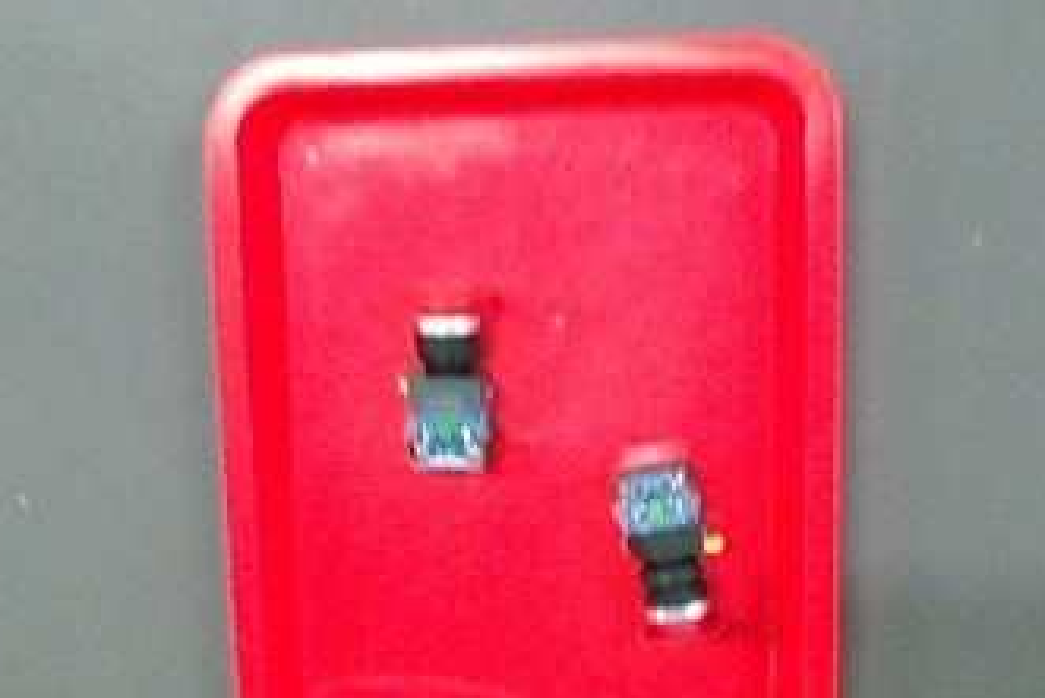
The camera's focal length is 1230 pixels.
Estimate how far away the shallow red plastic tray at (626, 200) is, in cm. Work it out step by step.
True span ≈ 26.2 cm
Edge pixels: (225, 438), (837, 424)
Span in the image = √((837 − 225)² + (438 − 424)²) = 612 px
Depth = focal length × true span / span in the image = 1230 × 26.2 / 612 = 52.7 cm
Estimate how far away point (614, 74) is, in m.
0.50
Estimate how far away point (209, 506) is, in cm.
56.4
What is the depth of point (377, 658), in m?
0.57
